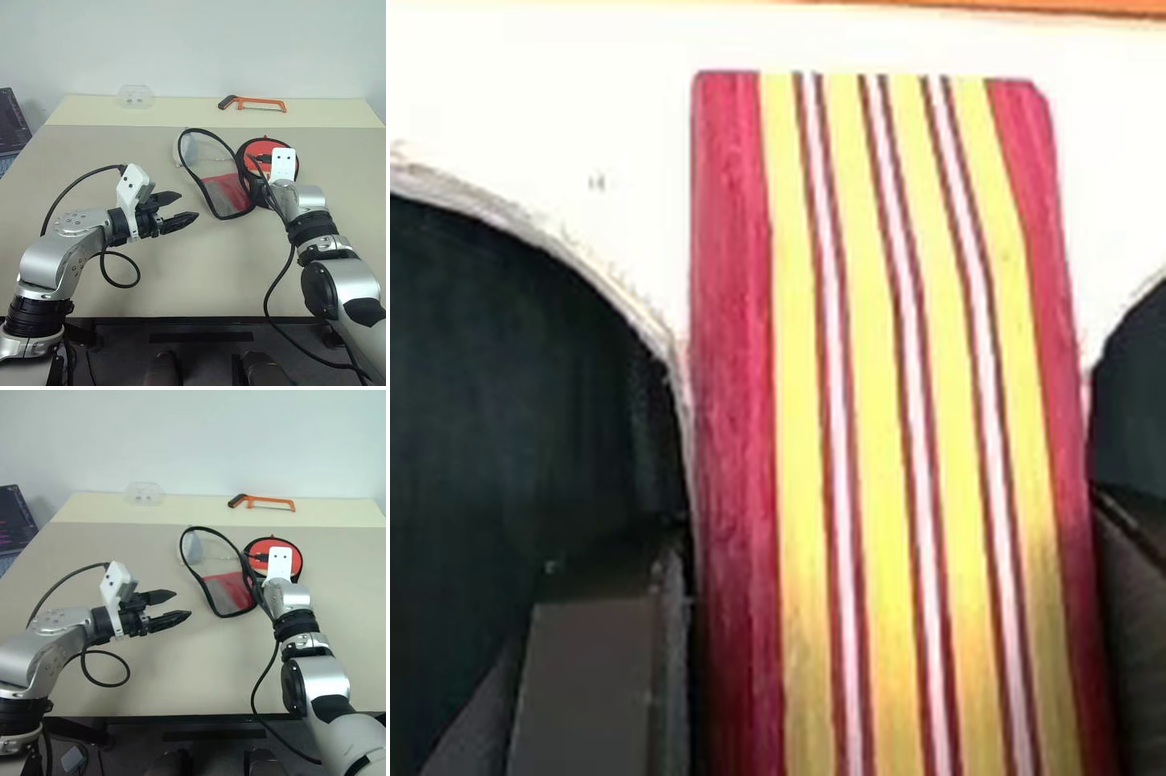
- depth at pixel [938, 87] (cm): 10.7
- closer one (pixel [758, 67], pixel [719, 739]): pixel [719, 739]
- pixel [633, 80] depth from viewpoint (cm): 10.8
